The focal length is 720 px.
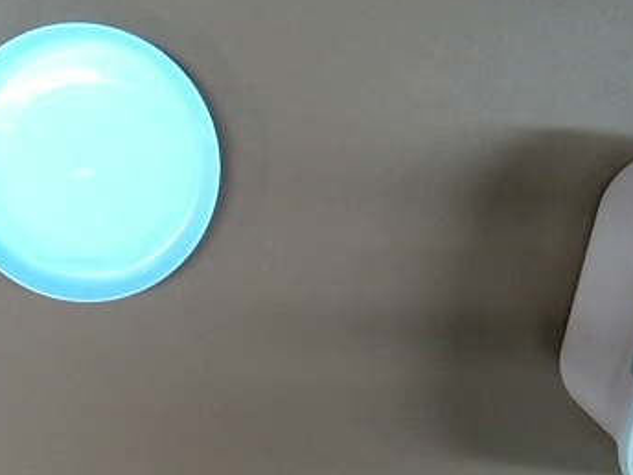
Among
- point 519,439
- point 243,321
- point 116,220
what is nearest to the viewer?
point 116,220

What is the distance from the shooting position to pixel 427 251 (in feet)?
1.757

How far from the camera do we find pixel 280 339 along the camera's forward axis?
53.0cm

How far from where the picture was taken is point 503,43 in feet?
1.699

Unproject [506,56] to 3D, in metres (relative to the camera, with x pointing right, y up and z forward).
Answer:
(0.127, 0.122, 0.520)

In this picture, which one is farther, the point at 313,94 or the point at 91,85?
the point at 313,94

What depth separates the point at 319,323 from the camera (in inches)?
20.97

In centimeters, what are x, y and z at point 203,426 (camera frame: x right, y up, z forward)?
(-8.7, -14.5, 53.3)

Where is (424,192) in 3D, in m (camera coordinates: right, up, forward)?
(0.075, 0.031, 0.527)

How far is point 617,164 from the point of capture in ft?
1.788

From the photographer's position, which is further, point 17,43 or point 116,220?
point 116,220

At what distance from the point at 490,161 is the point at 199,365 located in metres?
0.256

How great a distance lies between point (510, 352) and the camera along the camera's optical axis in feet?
1.834

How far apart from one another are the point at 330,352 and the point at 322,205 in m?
0.111

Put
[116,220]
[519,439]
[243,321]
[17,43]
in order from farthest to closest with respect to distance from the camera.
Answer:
[519,439], [243,321], [116,220], [17,43]

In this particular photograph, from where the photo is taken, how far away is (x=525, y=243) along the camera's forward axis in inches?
21.47

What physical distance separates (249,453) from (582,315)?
26.3cm

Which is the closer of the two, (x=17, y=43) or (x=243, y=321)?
(x=17, y=43)

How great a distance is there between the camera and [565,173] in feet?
1.775

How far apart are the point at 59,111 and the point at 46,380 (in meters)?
0.197

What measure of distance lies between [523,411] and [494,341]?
65mm

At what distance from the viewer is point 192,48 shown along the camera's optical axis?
1.594 feet

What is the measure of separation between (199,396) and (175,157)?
7.09 inches
